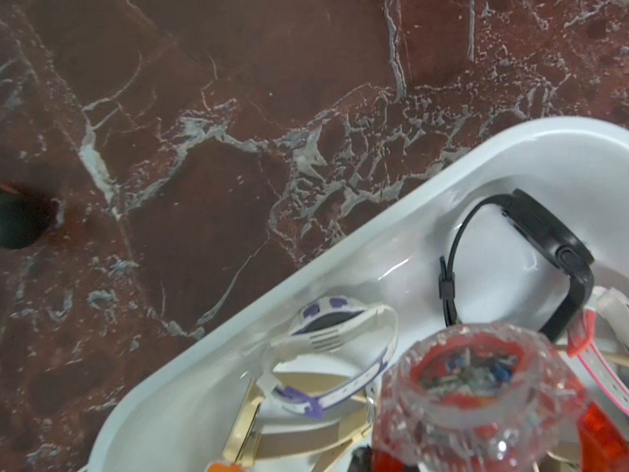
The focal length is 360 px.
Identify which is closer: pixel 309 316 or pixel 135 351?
pixel 309 316

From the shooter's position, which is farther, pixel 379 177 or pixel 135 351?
pixel 135 351

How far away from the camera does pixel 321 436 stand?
17.8 centimetres

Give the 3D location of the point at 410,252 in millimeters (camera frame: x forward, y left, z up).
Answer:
(171, -49, -8)

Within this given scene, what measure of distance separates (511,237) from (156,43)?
8.58 inches

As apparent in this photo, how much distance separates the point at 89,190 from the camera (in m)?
0.229

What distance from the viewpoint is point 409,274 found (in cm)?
17.5

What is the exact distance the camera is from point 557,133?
10.8cm

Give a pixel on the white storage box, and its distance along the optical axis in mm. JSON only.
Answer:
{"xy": [589, 133], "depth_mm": 106}

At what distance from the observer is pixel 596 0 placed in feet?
0.546

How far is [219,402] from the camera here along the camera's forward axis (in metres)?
0.188

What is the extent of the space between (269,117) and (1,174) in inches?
6.25

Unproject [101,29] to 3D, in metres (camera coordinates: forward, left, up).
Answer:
(0.233, 0.115, 0.107)

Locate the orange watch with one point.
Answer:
(473, 389)

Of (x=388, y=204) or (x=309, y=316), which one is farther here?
(x=388, y=204)

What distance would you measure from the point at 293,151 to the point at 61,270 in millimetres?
147

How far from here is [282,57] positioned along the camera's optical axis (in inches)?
8.11

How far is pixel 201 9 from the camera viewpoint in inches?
8.64

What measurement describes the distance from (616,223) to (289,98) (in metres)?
0.171
